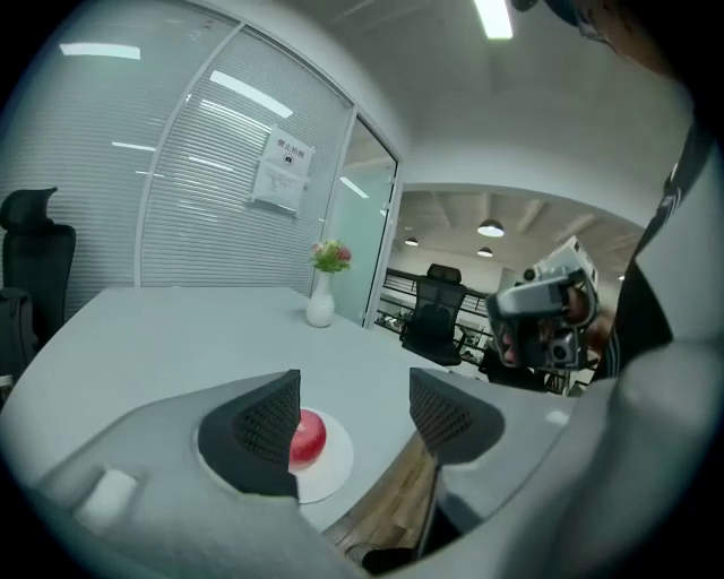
Camera-to-point at [454, 221] range (centimetres)?
425.7

distance camera the point at [266, 363]
(Unit: centimetres)
34.9

Quick one: depth of the point at [250, 150] (centimetres)?
70.4

Give me the range from the camera to the point at [214, 321]. (Unit: centimetres)
44.3

How much is the distance from the point at [454, 221] to the point at [214, 321] (centimetres)?
528.8

Is the point at [330, 171] more remote from the camera than the point at [487, 207]? Reply YES or NO.
NO

Checking: how far is the point at [356, 235] from my camera right now (centimetres)?
181.2

What's the distance between the point at [356, 235] and the point at [330, 171] (centimetres)?
75.2

